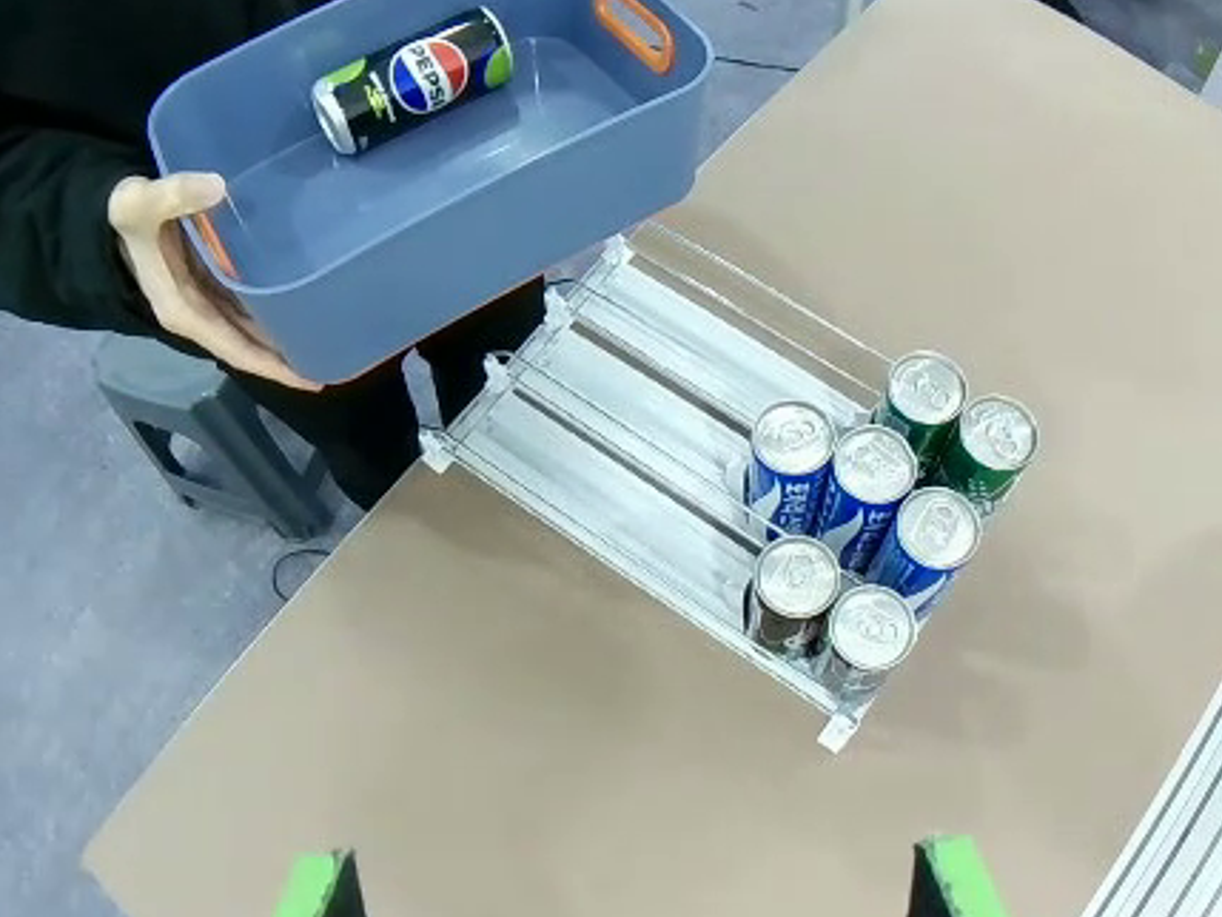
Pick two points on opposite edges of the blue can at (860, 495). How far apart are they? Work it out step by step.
Physical size ≈ 4.8 cm
Edge pixels: (829, 478), (897, 515)
Size in the image = √((897 - 829)² + (515 - 478)²) = 77 px
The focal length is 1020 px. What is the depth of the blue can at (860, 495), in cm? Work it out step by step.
Distance = focal length × physical size / size in the image = 1020 × 4.8 / 77 = 63.6 cm
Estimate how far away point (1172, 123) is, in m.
0.86
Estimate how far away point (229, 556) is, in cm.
171.9
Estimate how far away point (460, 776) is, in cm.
69.6
